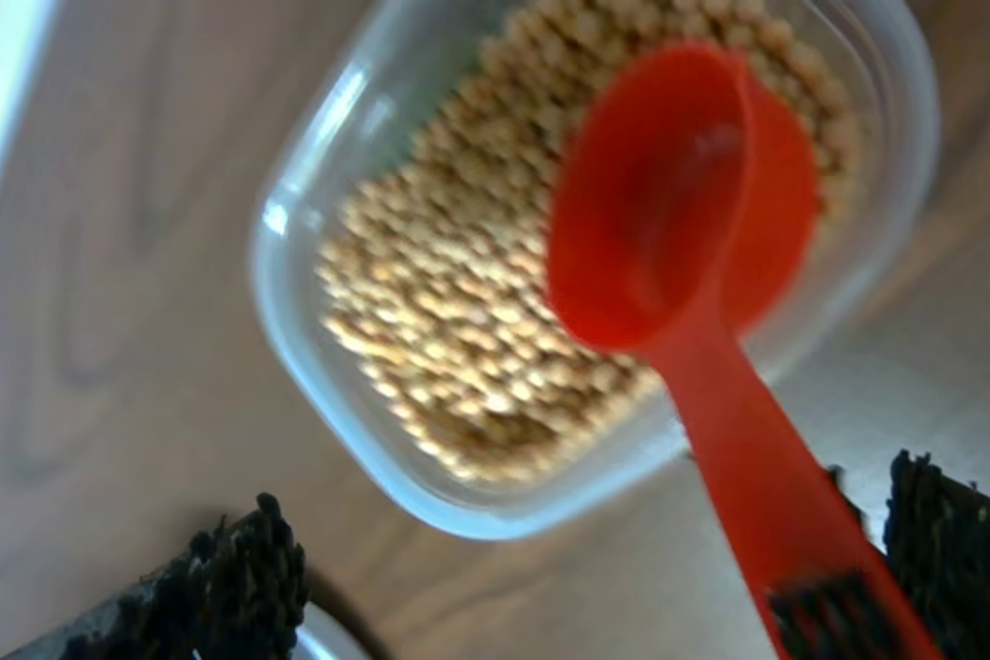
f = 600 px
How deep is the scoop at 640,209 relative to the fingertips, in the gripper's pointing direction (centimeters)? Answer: I'd say 7.5 cm.
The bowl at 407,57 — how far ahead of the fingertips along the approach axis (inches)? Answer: About 3.4 in.
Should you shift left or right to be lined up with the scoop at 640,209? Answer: The answer is right.
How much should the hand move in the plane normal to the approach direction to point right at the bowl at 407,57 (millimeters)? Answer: The gripper should go 41 mm left and 71 mm up.
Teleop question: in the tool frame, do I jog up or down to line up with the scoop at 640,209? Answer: Move up.
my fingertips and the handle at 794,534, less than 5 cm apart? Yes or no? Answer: Yes.
